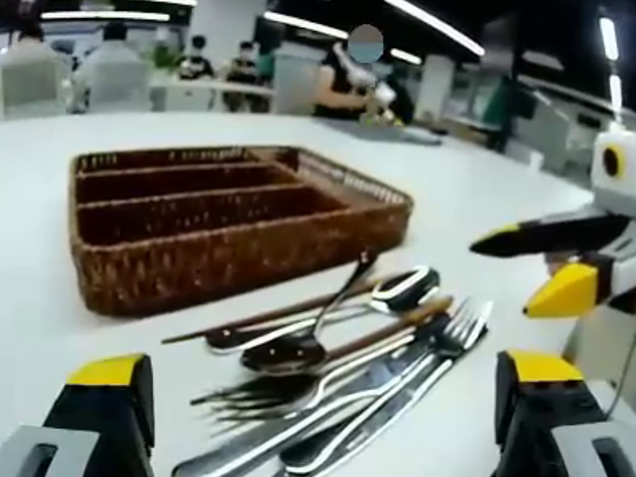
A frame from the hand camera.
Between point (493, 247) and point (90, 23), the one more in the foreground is point (493, 247).
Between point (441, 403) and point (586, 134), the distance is 4.703m.
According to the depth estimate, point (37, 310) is 0.175m from the camera.
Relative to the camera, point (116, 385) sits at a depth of 0.082m.
